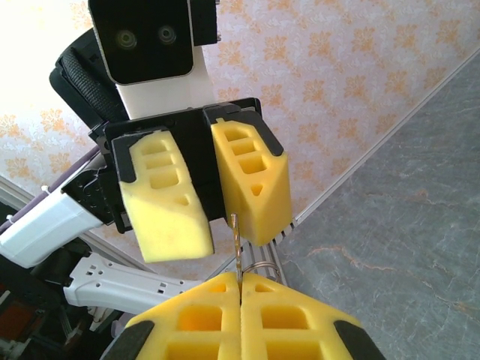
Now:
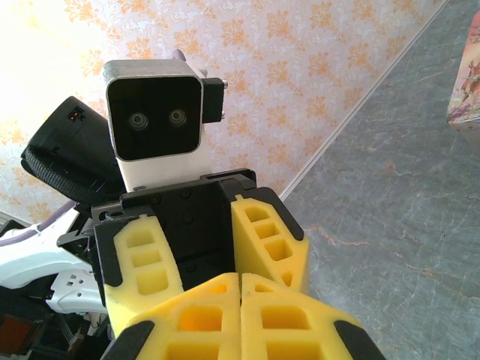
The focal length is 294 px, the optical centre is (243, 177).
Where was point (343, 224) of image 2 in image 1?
[368, 247]
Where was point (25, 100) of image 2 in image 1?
hidden
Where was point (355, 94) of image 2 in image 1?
[388, 120]
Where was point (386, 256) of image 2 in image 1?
[414, 284]
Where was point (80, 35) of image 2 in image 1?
hidden
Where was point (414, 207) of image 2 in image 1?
[447, 237]
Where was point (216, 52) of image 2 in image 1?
[256, 65]
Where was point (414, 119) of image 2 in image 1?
[451, 149]
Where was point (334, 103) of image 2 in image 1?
[366, 127]
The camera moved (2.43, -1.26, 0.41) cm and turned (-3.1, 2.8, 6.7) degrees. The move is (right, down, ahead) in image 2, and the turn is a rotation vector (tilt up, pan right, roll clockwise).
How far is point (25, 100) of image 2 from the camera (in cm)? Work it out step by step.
Match in image 1: hidden, so can't triangulate
Depth by eye ≈ 56.6 cm
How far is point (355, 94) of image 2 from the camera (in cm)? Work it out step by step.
Match in image 1: (388, 120)
Lens distortion: small
Without the rotation = (388, 120) rotated by (3.1, -2.8, -6.7) degrees = (364, 89)
Disparity in x = 364 - 355 = 9 px, too small to triangulate
Depth by eye ≈ 68.8 cm
